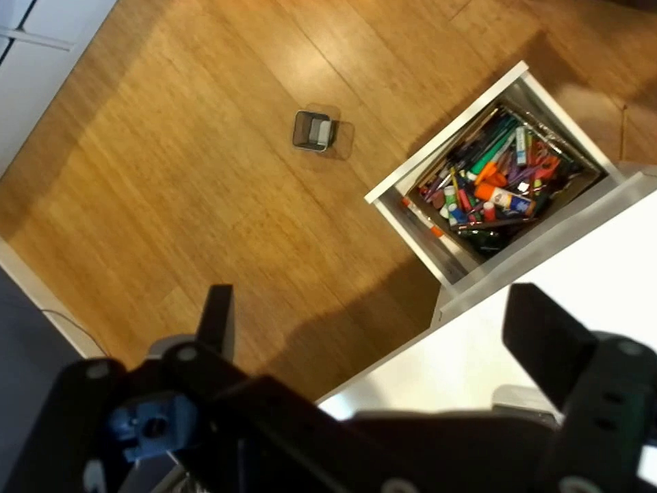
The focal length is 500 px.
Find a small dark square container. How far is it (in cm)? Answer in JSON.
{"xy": [302, 129], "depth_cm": 136.5}
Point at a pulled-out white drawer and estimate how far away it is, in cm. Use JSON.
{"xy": [449, 132], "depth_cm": 84.2}
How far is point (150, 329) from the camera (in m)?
1.77
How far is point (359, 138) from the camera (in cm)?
135.9
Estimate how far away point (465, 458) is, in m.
0.09
